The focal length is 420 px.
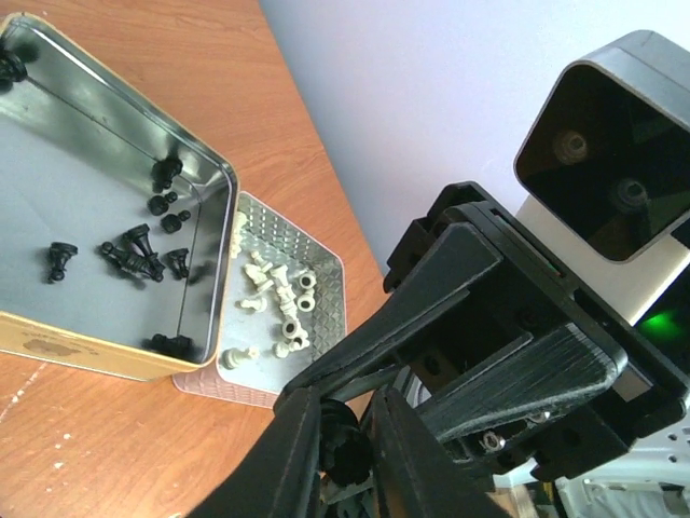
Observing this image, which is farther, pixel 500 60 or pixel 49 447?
pixel 500 60

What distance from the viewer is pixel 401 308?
0.385 ft

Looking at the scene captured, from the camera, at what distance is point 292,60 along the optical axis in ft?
2.284

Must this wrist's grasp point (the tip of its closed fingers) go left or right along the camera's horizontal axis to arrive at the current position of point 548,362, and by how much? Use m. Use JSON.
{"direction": "right", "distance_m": 0.053}

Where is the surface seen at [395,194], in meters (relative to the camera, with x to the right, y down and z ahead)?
(0.090, -0.110, 0.710)

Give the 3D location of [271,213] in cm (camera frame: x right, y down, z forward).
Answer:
(-6.8, -4.6, 41.0)

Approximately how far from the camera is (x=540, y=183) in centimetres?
12.1

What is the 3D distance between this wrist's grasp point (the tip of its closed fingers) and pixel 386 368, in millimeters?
51

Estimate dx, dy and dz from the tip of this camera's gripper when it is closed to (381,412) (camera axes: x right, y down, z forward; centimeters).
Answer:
(0.6, -0.7, -1.9)

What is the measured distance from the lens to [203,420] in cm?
33.2

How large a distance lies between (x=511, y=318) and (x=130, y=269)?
274 mm

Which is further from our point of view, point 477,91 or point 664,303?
point 477,91

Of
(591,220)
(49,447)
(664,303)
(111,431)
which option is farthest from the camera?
(111,431)

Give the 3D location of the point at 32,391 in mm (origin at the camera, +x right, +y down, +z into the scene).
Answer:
(-179, 76, 242)

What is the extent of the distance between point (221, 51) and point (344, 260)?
0.309m

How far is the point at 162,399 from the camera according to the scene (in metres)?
0.308

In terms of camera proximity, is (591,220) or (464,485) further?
(591,220)

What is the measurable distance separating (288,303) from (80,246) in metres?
0.205

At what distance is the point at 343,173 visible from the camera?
72.7cm

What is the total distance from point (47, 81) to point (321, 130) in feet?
1.538

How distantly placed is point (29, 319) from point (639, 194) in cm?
24.7

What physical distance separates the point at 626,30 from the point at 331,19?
1.335 ft

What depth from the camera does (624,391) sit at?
12.6 centimetres

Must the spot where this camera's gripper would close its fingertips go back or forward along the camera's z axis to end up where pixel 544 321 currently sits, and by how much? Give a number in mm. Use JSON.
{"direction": "forward", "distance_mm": 32}

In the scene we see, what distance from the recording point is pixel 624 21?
0.526 metres

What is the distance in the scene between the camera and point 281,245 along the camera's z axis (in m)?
0.463

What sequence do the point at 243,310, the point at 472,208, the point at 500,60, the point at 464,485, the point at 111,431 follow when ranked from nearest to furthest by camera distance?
the point at 464,485 < the point at 472,208 < the point at 111,431 < the point at 243,310 < the point at 500,60
